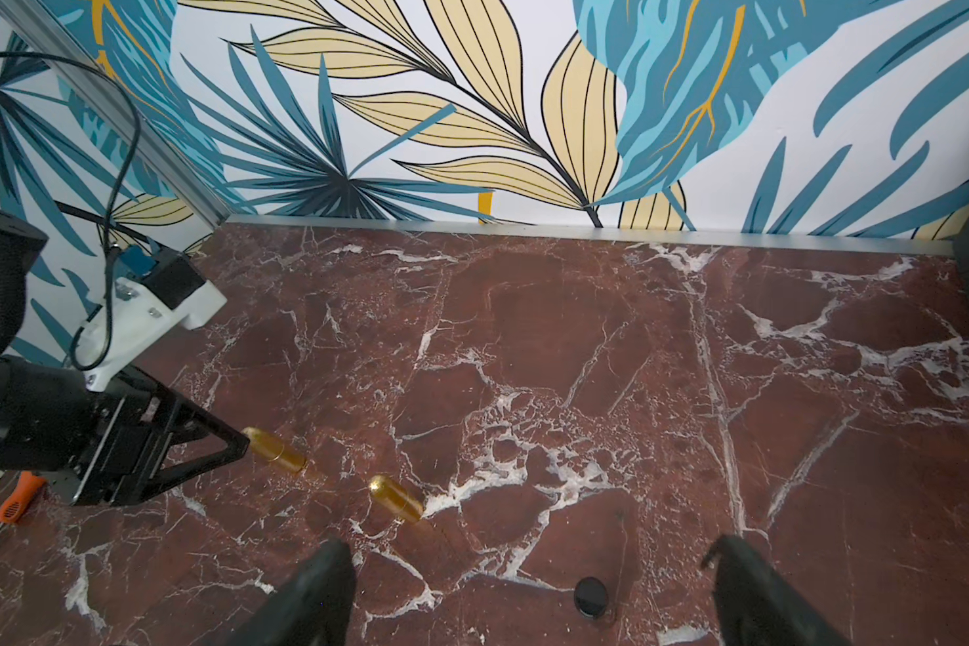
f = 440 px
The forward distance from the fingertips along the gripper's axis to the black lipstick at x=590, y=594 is 9.8 cm.
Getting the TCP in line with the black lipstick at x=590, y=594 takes 3.4 cm to the right and 16.4 cm down.
